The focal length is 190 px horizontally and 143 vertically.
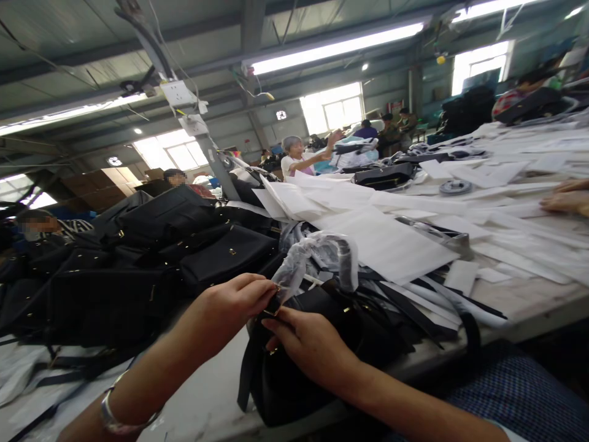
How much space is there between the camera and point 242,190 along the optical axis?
2.980 feet

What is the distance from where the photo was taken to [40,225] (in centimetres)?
164.4

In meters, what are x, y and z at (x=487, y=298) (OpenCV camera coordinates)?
(0.403, 0.217, 0.455)

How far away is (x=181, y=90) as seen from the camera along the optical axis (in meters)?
0.637

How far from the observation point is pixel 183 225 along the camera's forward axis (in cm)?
60.0

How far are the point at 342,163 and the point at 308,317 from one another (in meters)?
2.102

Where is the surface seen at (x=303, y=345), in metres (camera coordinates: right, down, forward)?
(0.009, 0.190, 0.221)

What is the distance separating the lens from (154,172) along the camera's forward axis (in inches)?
243.92

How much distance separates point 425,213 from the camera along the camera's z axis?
693 millimetres

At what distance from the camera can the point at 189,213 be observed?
2.057 ft

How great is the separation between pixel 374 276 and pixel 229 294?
0.442 meters

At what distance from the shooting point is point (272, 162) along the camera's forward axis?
14.851ft

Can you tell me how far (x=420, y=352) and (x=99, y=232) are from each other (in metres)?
1.132

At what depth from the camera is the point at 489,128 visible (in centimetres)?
180.6

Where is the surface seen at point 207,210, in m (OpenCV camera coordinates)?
(-0.324, -0.050, 0.673)
